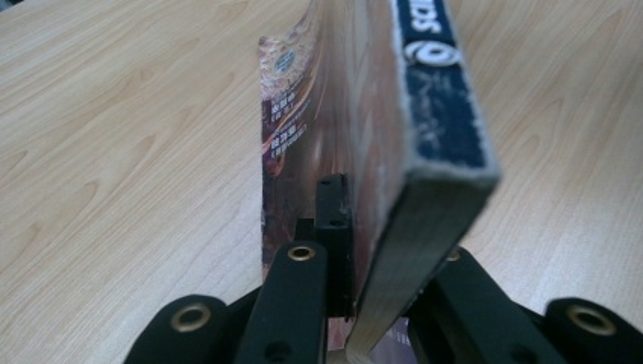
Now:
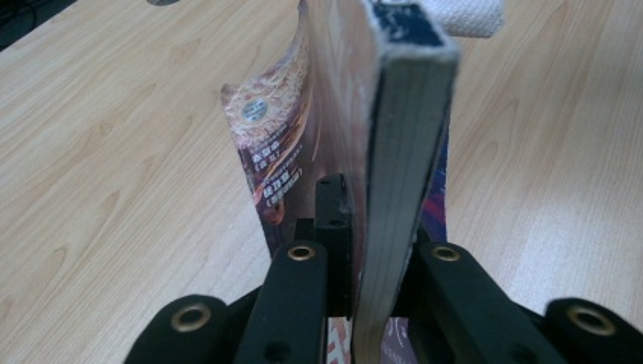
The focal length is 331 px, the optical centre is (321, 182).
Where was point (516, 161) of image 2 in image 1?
[556, 157]
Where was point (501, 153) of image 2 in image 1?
[542, 148]
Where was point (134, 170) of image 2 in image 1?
[171, 117]
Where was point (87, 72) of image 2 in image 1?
[131, 18]
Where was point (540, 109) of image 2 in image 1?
[585, 111]
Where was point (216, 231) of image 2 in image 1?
[249, 185]
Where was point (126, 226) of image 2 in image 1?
[159, 170]
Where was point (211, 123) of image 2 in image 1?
[253, 82]
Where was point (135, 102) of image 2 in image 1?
[178, 53]
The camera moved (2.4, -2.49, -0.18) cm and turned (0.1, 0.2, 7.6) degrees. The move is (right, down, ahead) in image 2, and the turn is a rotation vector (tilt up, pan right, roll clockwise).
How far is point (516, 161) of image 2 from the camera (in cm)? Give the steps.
Same point in image 1: (556, 157)
Lens distortion: small
With the camera's turn undone = (556, 157) rotated by (-0.1, -0.2, -7.6) degrees = (549, 127)
Parallax in y = 127 - 161 = -34 px
Pixels from centre = 127 - 182 = -55 px
Depth = (focal length * move down - pixels from centre * move ahead) / parallax = (331 * (-2.49) - (-55) * (-0.18)) / (-34) = (-824.19 - 9.9) / (-34) = -834.09 / (-34) = 24.5 cm
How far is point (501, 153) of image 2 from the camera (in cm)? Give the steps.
Same point in image 1: (542, 148)
Lens distortion: small
With the camera's turn undone = (542, 148) rotated by (-0.1, -0.2, -7.6) degrees = (534, 120)
Parallax in x = 534 - 501 = 33 px
Pixels from centre = 534 - 321 = 213 px
Depth = (focal length * move right - pixels from centre * move ahead) / parallax = (331 * 2.4 - 213 * (-0.18)) / 33 = (794.4 - (-38.34)) / 33 = 832.74 / 33 = 25.2 cm
